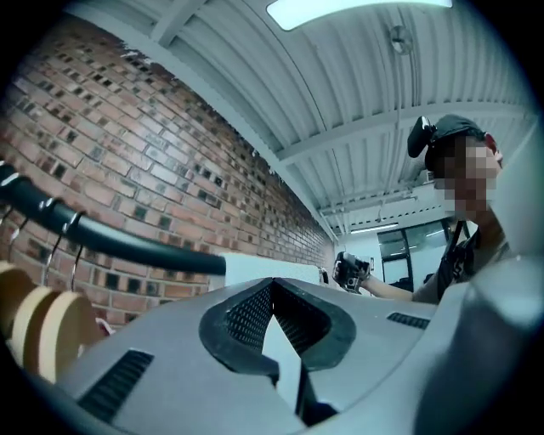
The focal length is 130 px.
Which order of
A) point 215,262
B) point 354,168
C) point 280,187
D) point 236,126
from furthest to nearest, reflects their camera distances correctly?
point 354,168
point 280,187
point 236,126
point 215,262

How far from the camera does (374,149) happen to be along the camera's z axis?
1.323m

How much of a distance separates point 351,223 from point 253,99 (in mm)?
4106

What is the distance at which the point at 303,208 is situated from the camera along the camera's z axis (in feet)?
5.909

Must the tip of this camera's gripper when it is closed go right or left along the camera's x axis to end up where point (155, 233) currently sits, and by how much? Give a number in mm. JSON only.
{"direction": "left", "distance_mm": 424}

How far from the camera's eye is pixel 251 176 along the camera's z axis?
2.987 ft

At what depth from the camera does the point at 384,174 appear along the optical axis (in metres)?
1.671

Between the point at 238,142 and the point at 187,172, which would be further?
the point at 238,142

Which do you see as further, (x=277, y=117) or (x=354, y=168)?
(x=354, y=168)

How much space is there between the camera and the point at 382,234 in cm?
329.4

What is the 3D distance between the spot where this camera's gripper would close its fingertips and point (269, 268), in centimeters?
9.7

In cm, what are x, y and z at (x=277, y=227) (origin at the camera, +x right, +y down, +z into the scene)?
(5.4, 9.5, 108.7)

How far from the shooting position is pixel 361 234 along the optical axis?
3550mm

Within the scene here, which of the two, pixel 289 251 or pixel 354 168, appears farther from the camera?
pixel 354 168

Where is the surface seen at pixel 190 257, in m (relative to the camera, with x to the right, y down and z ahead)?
(-0.078, 0.041, 0.110)

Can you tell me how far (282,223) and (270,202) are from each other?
23.8cm

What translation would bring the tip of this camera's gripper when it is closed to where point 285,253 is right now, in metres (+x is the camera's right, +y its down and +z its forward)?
(0.117, 0.283, 1.010)

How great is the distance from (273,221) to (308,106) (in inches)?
46.35

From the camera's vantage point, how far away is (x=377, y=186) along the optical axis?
1.961m

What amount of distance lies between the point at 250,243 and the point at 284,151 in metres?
1.232

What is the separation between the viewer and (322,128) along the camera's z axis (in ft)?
3.962

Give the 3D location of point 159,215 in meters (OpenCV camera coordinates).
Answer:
(-0.416, -0.003, 0.390)

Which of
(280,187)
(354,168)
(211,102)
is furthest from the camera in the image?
(354,168)

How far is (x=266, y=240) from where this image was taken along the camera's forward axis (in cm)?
92.4

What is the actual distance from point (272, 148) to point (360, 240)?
12.406 ft

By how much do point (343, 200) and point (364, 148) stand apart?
1.198 metres

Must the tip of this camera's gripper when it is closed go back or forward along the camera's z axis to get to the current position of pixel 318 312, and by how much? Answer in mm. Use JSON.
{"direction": "back", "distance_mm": 50}
